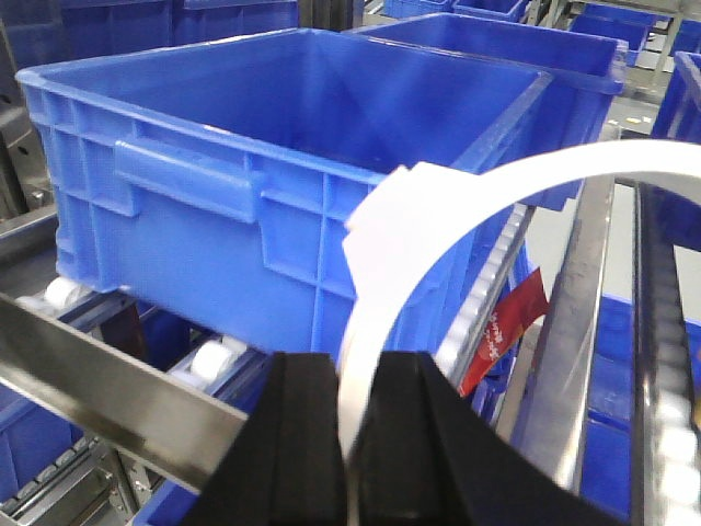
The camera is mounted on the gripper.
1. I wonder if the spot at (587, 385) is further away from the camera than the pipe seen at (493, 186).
yes
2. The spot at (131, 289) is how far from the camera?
43.7 cm
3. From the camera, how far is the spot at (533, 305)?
99.4 cm
